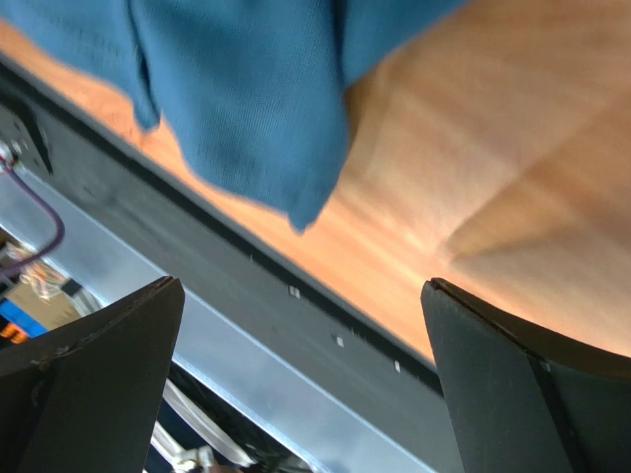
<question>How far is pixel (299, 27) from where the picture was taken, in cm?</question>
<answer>10.0 cm</answer>
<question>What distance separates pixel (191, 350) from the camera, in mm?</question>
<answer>546 mm</answer>
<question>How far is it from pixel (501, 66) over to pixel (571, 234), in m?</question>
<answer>0.052 m</answer>
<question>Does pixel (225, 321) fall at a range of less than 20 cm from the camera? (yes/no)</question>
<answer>no</answer>
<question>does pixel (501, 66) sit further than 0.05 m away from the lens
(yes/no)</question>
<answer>yes</answer>
